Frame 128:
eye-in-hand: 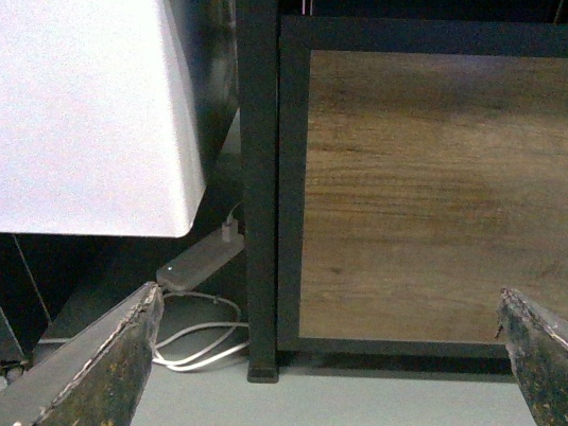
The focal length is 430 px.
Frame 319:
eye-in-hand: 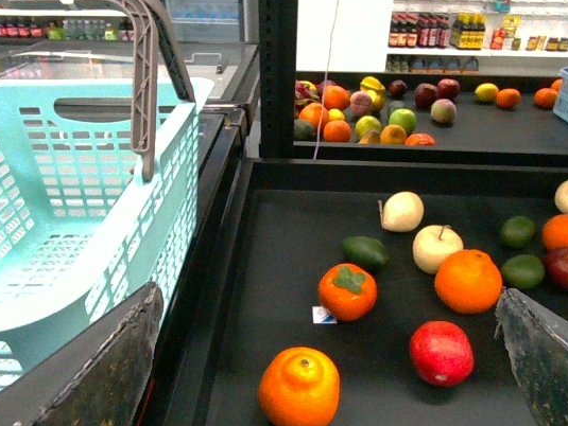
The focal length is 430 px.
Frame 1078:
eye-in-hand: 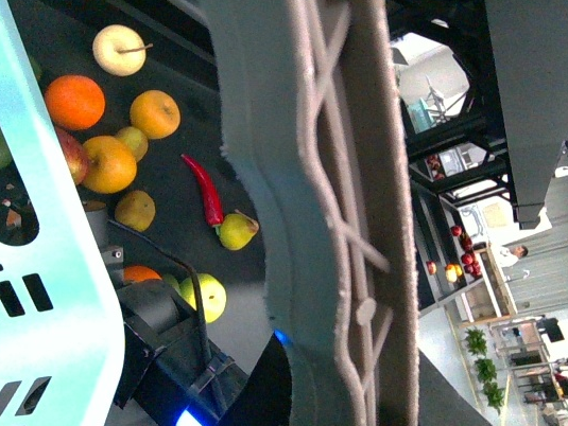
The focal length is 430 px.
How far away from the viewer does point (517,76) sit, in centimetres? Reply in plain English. The camera sees point (517,76) at a depth of 44.3 cm.
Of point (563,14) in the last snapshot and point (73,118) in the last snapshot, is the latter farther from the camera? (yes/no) yes
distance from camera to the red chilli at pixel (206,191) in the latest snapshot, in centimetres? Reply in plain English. From where the picture was taken, the red chilli at pixel (206,191) in the latest snapshot is about 80.1 cm away.
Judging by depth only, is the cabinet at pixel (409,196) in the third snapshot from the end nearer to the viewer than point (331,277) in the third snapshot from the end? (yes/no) yes
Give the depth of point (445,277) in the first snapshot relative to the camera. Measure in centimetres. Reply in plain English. Point (445,277) in the first snapshot is at a depth of 51.6 cm.
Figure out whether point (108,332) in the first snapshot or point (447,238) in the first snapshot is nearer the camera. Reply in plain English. Out of point (447,238) in the first snapshot and point (108,332) in the first snapshot, closest to the camera is point (108,332) in the first snapshot.
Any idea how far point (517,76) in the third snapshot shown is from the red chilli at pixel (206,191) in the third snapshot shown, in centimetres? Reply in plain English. The estimated distance from the red chilli at pixel (206,191) in the third snapshot shown to point (517,76) in the third snapshot shown is 54.3 cm.
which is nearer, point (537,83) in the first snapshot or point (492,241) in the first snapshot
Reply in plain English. Of point (537,83) in the first snapshot and point (492,241) in the first snapshot, the shallower in depth is point (537,83) in the first snapshot.
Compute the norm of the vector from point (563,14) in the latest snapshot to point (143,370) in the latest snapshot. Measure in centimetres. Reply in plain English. Straight-line distance, point (563,14) in the latest snapshot to point (143,370) in the latest snapshot: 41.9 cm.
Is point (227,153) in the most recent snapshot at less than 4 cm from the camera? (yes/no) no
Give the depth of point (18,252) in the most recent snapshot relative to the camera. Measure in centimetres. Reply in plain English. Measured from the camera, point (18,252) in the most recent snapshot is 22.5 cm away.
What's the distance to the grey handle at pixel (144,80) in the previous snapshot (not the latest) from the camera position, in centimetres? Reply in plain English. By my estimate, the grey handle at pixel (144,80) in the previous snapshot (not the latest) is 26.6 cm from the camera.
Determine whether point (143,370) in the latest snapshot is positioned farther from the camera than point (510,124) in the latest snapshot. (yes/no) no
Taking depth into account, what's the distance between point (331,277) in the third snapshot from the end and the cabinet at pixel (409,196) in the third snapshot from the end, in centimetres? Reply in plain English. Going straight from point (331,277) in the third snapshot from the end to the cabinet at pixel (409,196) in the third snapshot from the end covers 14.6 cm.
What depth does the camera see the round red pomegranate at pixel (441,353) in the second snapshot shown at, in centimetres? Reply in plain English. The round red pomegranate at pixel (441,353) in the second snapshot shown sits 51.5 cm from the camera.
